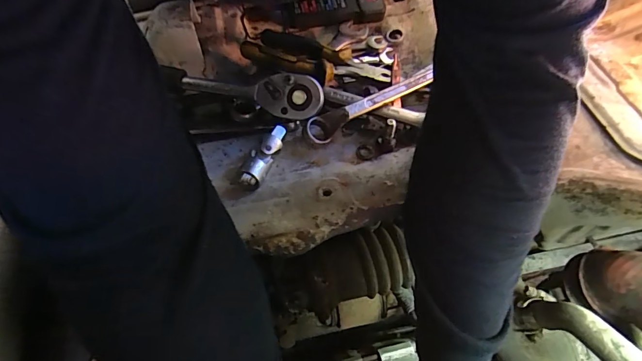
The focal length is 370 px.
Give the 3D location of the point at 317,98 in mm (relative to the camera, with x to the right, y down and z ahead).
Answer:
(-3, -80, 362)

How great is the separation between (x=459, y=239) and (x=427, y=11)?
33.8 centimetres

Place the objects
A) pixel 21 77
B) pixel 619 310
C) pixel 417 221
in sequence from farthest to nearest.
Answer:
pixel 619 310
pixel 417 221
pixel 21 77

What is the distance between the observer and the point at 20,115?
0.153m

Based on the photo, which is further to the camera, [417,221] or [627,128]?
[627,128]

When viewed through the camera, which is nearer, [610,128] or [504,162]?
[504,162]

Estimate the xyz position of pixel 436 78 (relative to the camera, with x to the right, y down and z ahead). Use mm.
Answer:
(89, -79, 289)

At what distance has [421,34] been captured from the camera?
1.542 feet

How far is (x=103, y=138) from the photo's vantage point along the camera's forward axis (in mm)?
168

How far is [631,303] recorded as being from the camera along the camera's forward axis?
12.28 inches

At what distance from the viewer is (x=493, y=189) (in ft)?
0.828

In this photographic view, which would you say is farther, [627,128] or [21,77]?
[627,128]

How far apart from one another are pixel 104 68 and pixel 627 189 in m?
0.383

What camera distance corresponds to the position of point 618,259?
33.4 centimetres

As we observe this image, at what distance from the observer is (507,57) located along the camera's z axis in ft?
0.770

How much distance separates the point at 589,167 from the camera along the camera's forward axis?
0.341 meters

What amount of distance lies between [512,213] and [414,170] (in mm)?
82

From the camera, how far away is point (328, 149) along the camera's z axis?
1.215 feet

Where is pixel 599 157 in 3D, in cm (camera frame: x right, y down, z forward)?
(25.7, -2.1, 34.6)

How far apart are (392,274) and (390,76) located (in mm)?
219

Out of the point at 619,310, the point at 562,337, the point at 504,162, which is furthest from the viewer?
the point at 562,337

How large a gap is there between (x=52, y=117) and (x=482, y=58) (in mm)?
240

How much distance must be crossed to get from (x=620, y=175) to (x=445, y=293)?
0.199m
